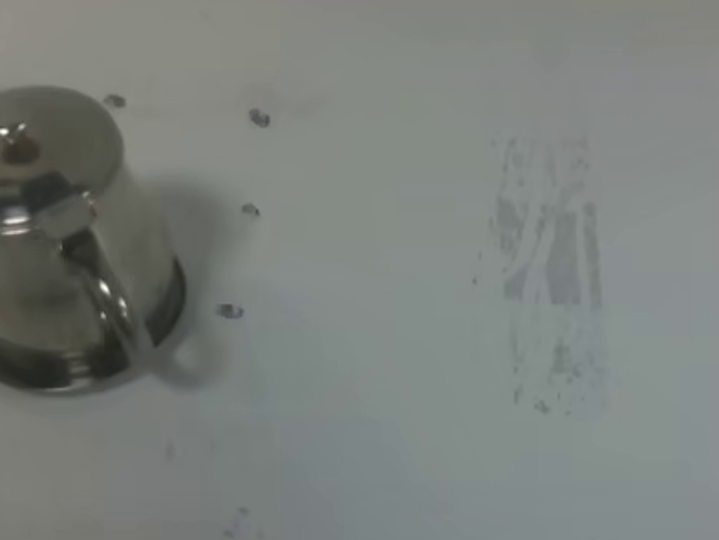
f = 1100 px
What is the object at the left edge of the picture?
It is a lidded pot with a handle, resembling a small teapot.
So how far away from us is the point at (x=15, y=376) in this picture? Answer in a sentence.
From the lens, the point at (x=15, y=376) is about 45.0 centimeters away.
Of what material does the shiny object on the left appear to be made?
Polished metal, possibly stainless steel
In terms of distance from the camera, does the pot at (x=32, y=233) exceed pixel (x=584, y=134)?
nope
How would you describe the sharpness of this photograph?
Somewhat blurry and soft
